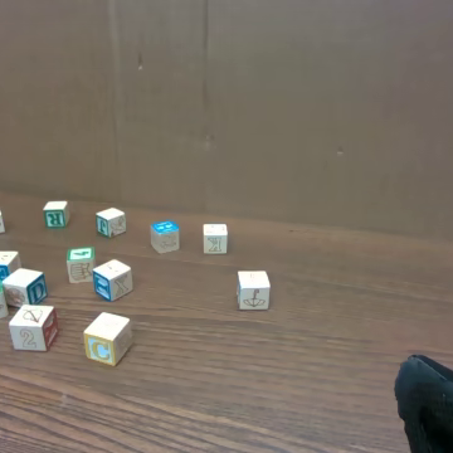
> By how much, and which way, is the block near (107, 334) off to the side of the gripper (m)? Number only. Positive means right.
-0.081
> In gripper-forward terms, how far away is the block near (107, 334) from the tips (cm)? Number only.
20.0
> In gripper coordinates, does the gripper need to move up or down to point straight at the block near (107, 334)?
down
